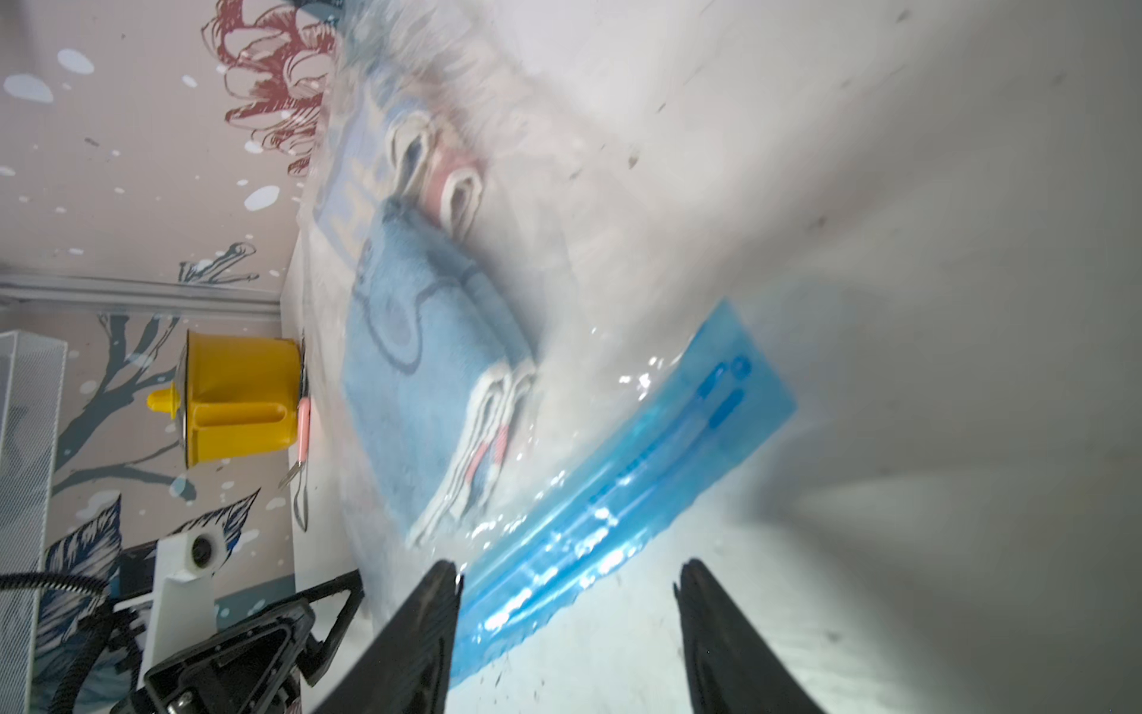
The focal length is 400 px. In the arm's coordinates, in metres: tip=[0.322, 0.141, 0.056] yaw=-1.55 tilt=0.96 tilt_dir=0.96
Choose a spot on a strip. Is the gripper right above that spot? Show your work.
Strip: pixel (649, 445)
Going straight down, the gripper lands at: (680, 532)
Error right in the image ≈ -0.011 m
Error up in the image ≈ 0.023 m
Image right, in the arm's axes = (cos(yaw), sin(yaw)) = (cos(-1.55), sin(-1.55)) = (0.021, -1.000)
Image up, in the arm's axes = (-sin(yaw), cos(yaw)) = (1.000, 0.021)
Move = error right * image right + error up * image up = -0.011 * (0.021, -1.000) + 0.023 * (1.000, 0.021) = (0.023, 0.011) m
New position = tip + move = (0.322, 0.141) + (0.023, 0.011) = (0.345, 0.152) m
Length of the move = sqrt(0.023^2 + 0.011^2) = 0.025 m
Lined up (within 0.02 m)? 0.025 >= 0.02, so no
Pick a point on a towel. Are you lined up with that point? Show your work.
Towel: pixel (420, 384)
Going straight down, the gripper lands at: (680, 532)
Error right in the image ≈ -0.121 m
Error up in the image ≈ 0.040 m
Image right, in the arm's axes = (cos(yaw), sin(yaw)) = (cos(-1.55), sin(-1.55)) = (0.021, -1.000)
Image up, in the arm's axes = (-sin(yaw), cos(yaw)) = (1.000, 0.021)
Move = error right * image right + error up * image up = -0.121 * (0.021, -1.000) + 0.040 * (1.000, 0.021) = (0.037, 0.122) m
New position = tip + move = (0.322, 0.141) + (0.037, 0.122) = (0.359, 0.263) m
Length of the move = sqrt(0.037^2 + 0.122^2) = 0.127 m
Lined up (within 0.02 m)? 0.127 >= 0.02, so no
